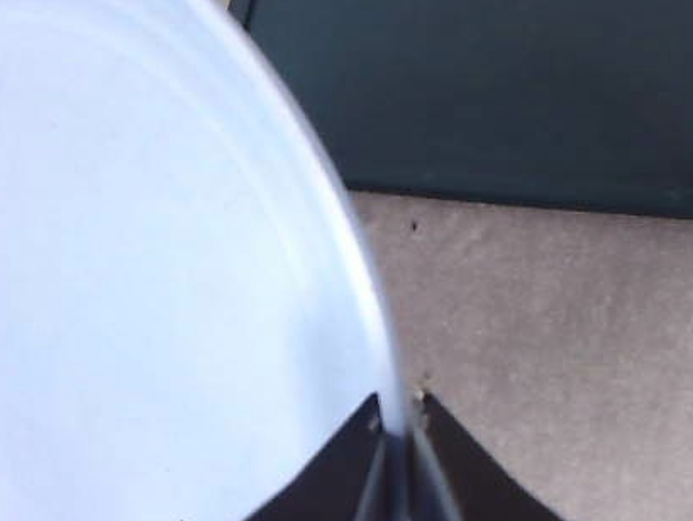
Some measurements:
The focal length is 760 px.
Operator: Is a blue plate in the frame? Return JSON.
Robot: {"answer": true}
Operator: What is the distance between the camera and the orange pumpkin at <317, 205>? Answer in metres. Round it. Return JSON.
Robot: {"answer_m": null}
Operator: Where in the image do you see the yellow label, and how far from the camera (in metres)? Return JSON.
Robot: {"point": null, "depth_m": null}
